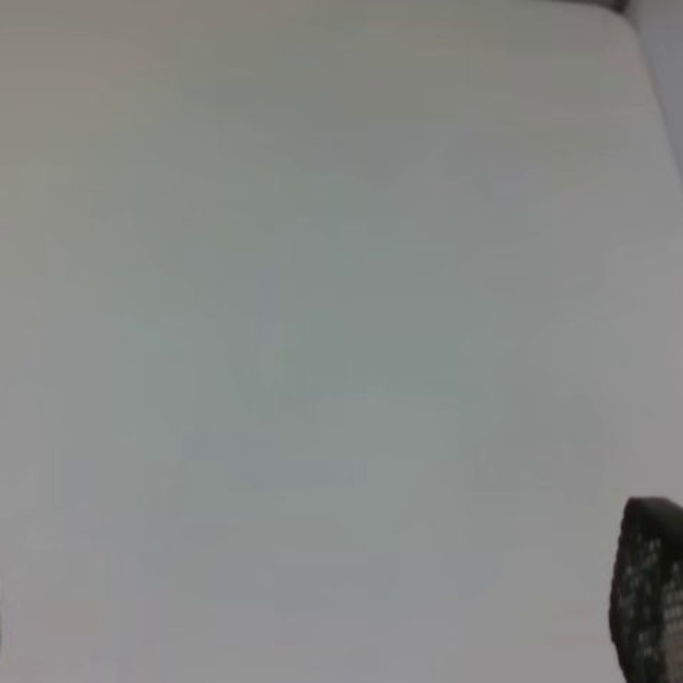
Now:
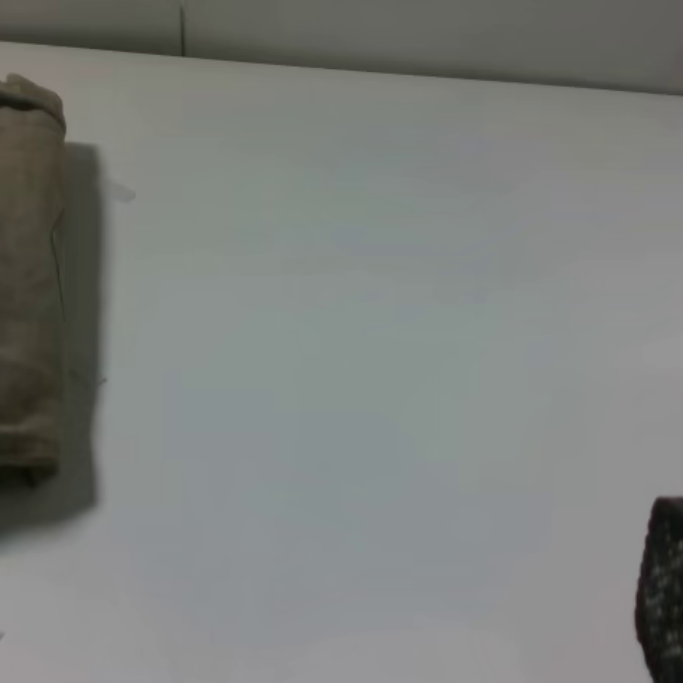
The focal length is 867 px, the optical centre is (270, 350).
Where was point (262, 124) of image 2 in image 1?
[102, 41]
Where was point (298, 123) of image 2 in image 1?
[146, 38]
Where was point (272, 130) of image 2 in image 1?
[115, 49]
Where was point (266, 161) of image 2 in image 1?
[108, 94]
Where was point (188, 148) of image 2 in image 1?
[12, 77]
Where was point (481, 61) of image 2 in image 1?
out of view
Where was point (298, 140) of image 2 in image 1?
[146, 63]
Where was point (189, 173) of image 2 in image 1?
[15, 116]
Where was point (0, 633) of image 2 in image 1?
out of view
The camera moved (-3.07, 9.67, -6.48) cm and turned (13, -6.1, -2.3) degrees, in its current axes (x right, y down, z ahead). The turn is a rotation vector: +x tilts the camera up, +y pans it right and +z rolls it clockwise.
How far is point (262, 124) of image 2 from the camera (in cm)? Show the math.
Match in image 1: (102, 41)
Lens distortion: small
Corrected for the turn = (102, 41) rotated by (-13, 6.1, 2.3) degrees = (211, 248)
Parallax in y = 248 - 124 = 124 px
Pixels from centre = 248 - 350 = -102 px
Depth = (focal length × move down - pixels from centre × move ahead) / parallax = (867 × 9.67 - (-102) × (-6.48)) / 124 = (8383.89 - 660.96) / 124 = 7722.93 / 124 = 62.3 cm
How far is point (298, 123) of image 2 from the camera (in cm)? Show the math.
Match in image 1: (146, 38)
Lens distortion: small
Corrected for the turn = (146, 38) rotated by (-13, 6.1, 2.3) degrees = (252, 246)
Parallax in y = 246 - 123 = 123 px
Pixels from centre = 246 - 350 = -104 px
Depth = (focal length × move down - pixels from centre × move ahead) / parallax = (867 × 9.67 - (-104) × (-6.48)) / 123 = (8383.89 - 673.92) / 123 = 7709.97 / 123 = 62.7 cm
